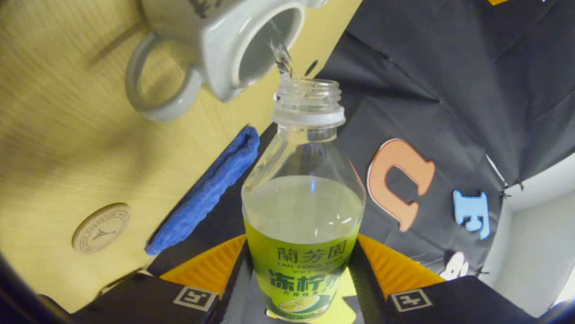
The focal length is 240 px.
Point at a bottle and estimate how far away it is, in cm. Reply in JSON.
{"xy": [302, 188], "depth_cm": 9.5}
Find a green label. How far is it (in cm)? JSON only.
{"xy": [299, 269], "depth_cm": 10.1}
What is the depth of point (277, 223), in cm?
9.5
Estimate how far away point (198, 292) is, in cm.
6.7
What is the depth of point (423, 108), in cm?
77.3
